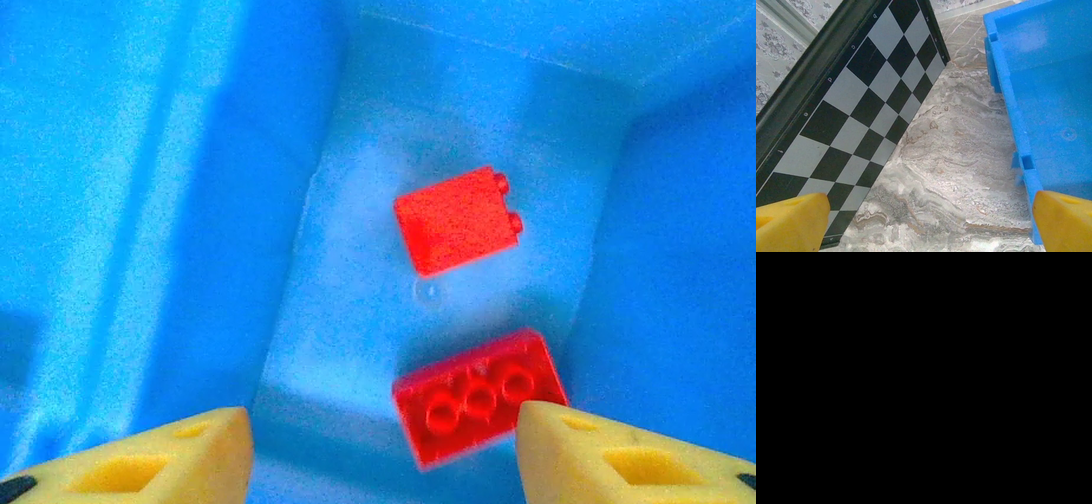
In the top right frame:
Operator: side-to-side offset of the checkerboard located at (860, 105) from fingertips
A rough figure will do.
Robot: left: 8 cm
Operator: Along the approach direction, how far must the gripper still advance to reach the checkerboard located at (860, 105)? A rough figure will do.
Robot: approximately 16 cm
